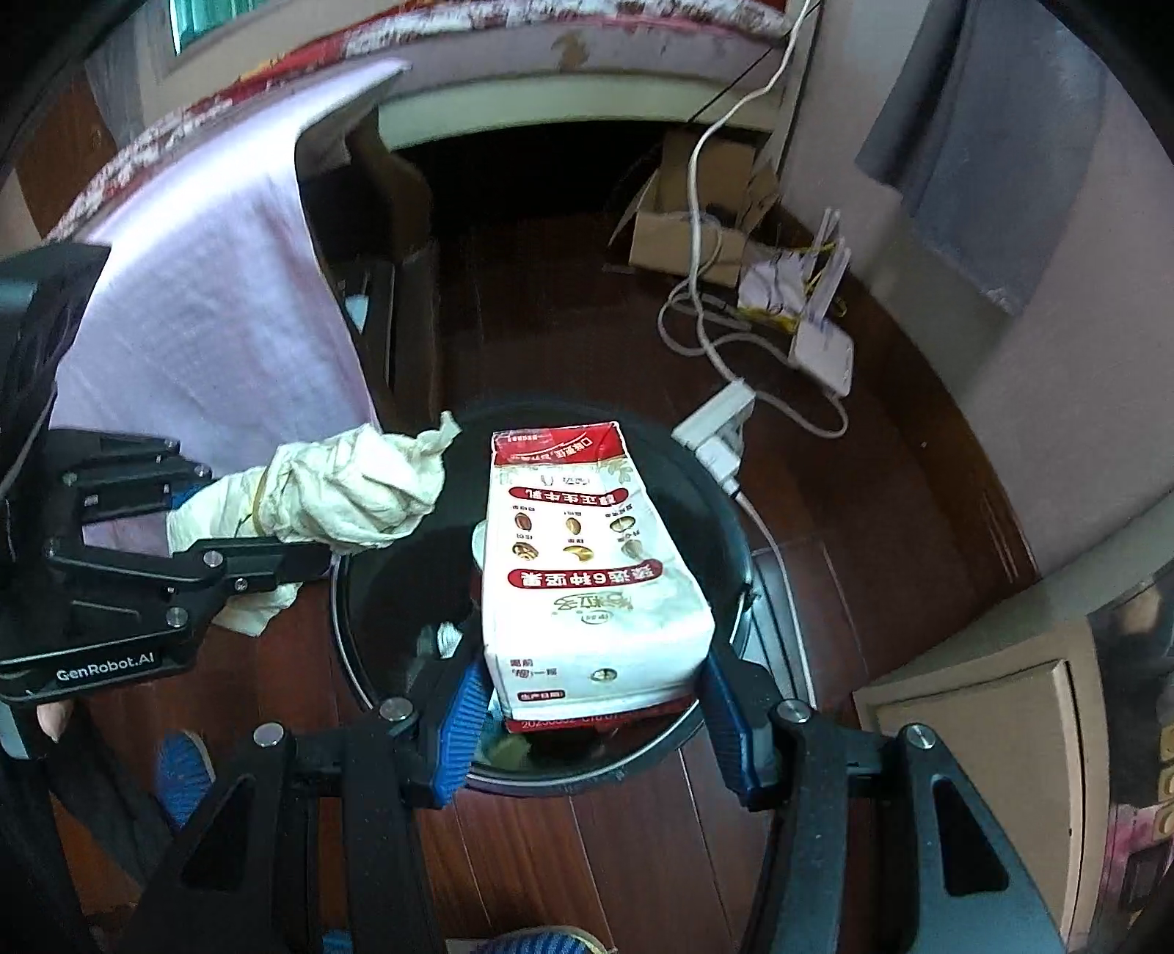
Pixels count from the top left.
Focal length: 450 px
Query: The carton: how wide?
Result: approx. 50 millimetres
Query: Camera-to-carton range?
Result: approx. 110 millimetres
